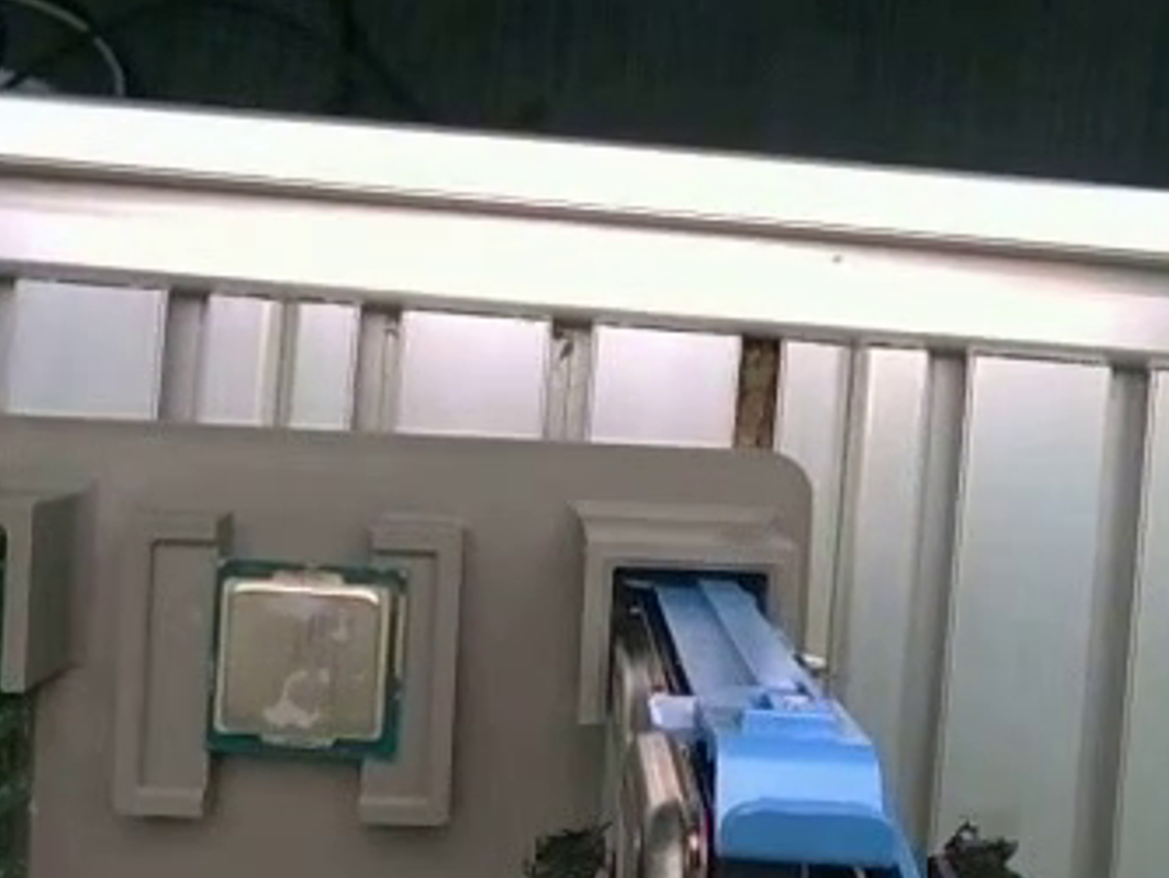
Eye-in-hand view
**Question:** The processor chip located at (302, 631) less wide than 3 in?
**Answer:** yes

